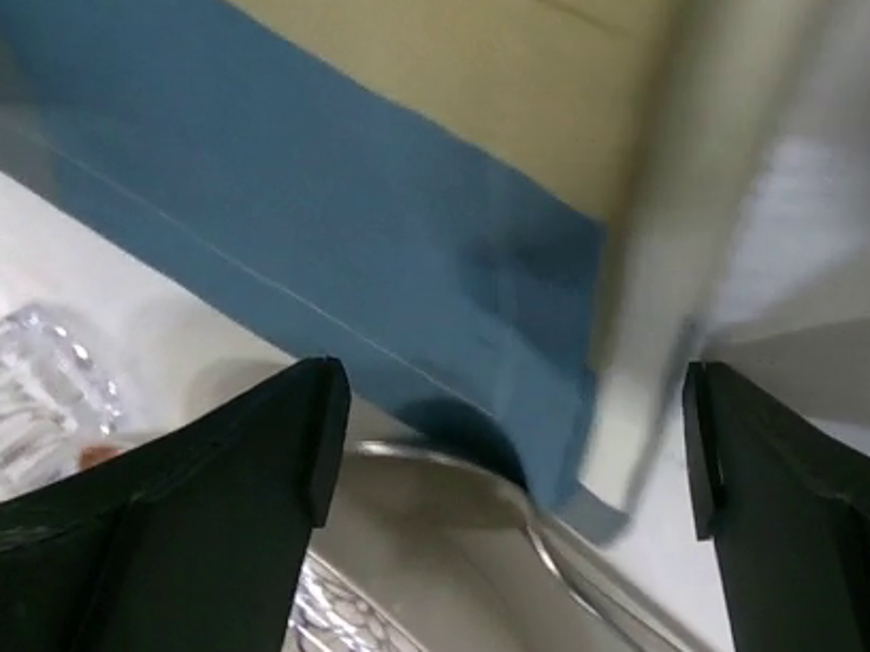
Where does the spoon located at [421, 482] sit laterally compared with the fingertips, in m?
0.025 to the left
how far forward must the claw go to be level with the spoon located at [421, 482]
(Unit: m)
0.011
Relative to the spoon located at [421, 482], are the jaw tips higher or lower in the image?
higher
